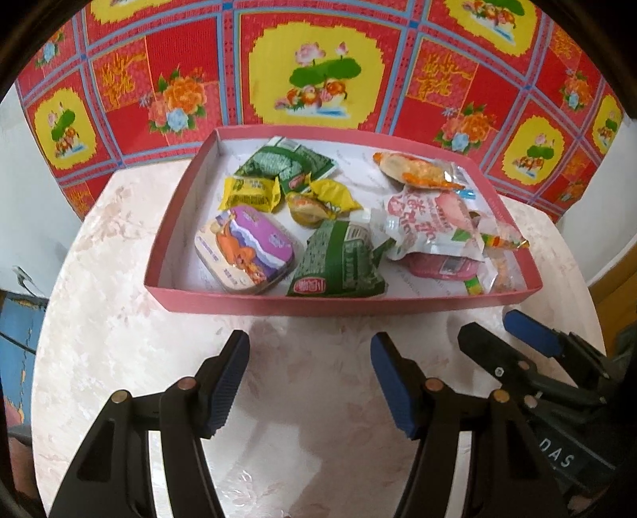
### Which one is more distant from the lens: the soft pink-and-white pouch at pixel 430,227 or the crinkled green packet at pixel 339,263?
the soft pink-and-white pouch

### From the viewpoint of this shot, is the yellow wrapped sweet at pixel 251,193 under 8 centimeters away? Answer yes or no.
no

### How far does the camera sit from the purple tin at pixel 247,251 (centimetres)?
about 13.7 centimeters

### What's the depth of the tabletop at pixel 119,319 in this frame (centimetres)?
about 11.7 centimeters

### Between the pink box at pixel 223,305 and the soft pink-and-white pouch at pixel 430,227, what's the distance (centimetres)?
about 13.6 centimeters

